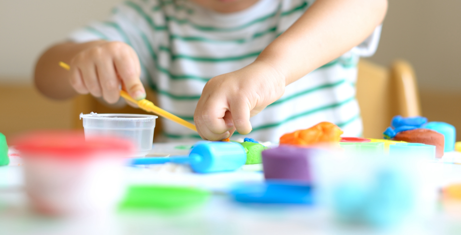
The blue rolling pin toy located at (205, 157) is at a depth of 48 cm.
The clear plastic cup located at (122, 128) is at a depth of 57 cm.
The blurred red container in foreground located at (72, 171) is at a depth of 33 cm.
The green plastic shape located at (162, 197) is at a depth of 37 cm.
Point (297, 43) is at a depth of 70 cm.
